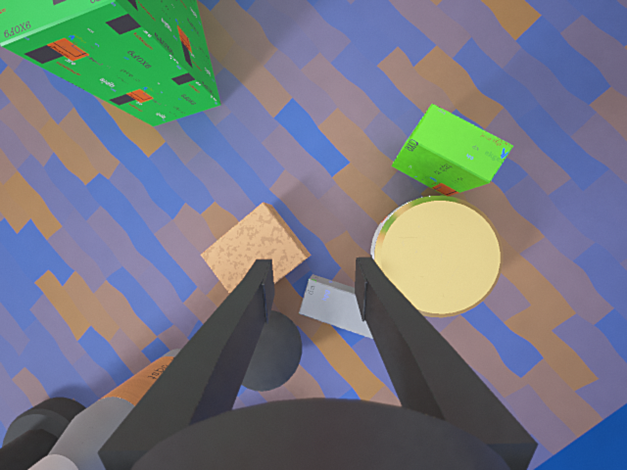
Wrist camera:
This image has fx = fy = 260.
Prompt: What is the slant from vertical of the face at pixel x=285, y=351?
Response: 39 deg

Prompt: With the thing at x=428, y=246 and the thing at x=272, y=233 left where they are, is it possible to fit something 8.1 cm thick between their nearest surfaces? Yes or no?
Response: no

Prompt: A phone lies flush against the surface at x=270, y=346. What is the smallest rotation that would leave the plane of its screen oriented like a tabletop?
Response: 37 deg

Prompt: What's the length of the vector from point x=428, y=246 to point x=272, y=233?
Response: 11.3 cm

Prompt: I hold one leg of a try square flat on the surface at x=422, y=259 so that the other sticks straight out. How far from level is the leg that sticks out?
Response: 90 deg

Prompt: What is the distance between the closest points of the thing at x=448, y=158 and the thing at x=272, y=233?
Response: 9.7 cm

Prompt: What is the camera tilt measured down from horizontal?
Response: 83 deg

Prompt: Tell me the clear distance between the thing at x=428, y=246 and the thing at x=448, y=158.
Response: 0.6 cm

